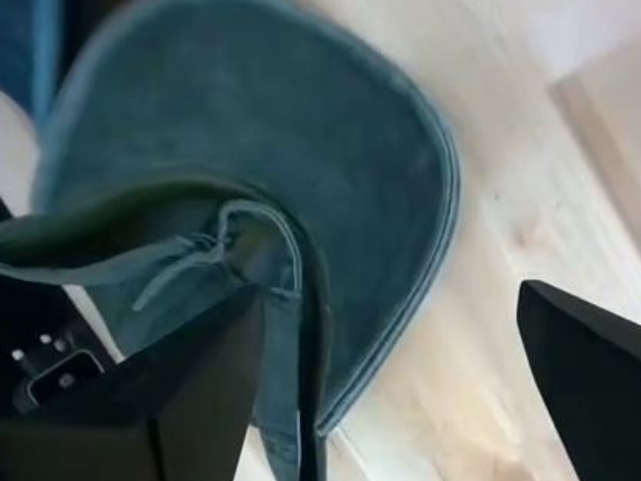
depth excess of the spot at x=9, y=232 over the spot at x=33, y=432: 19 cm
the spot at x=591, y=188 range from camera: 19 cm
measured depth of the spot at x=400, y=306: 21 cm
